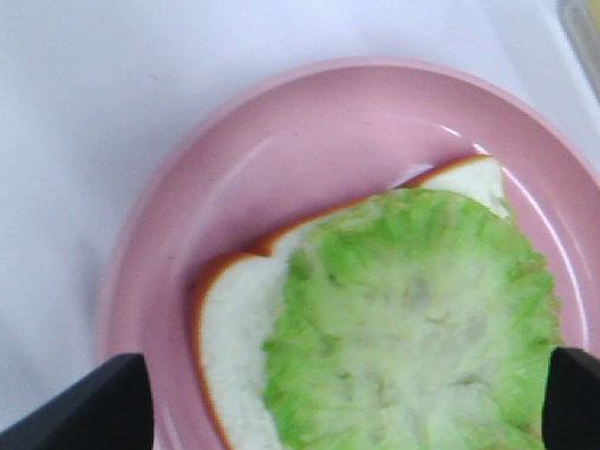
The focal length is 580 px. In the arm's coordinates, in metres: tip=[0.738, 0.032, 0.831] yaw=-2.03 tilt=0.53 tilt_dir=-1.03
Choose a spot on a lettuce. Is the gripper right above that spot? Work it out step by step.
Lettuce: pixel (415, 349)
Going straight down, the gripper lands at: (275, 350)
Offset right in the picture ≈ 0.050 m
Offset up in the picture ≈ -0.001 m
Picture right, in the arm's axes = (cos(yaw), sin(yaw)) = (cos(-2.03), sin(-2.03)) = (-0.443, -0.896)
Picture up, in the arm's axes = (-sin(yaw), cos(yaw)) = (0.896, -0.443)
Move = offset right × picture right + offset up × picture up = 0.050 × (-0.443, -0.896) + (-0.001) × (0.896, -0.443) = (-0.023, -0.044) m
Goal = tip + move = (0.738, 0.032) + (-0.023, -0.044) = (0.715, -0.012) m
Length of the move = √((-0.023)² + (-0.044)²) = 0.050 m
Lined up (within 0.02 m)? 0.050 ≥ 0.02, so no
